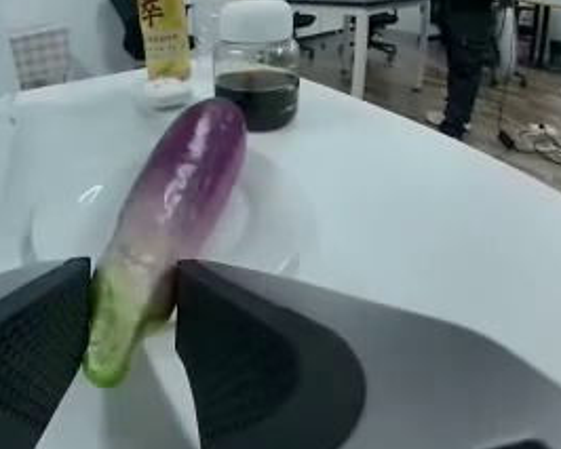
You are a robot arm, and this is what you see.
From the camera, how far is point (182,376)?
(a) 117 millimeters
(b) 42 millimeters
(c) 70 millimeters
(a)
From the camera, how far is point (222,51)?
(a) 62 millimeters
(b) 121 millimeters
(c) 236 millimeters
(c)
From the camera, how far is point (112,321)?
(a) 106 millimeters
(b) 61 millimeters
(a)
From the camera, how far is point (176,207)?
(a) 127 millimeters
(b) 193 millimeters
(a)
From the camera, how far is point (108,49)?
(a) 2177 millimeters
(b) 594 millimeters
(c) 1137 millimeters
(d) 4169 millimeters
(a)
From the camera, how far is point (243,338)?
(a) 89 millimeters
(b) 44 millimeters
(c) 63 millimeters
(a)
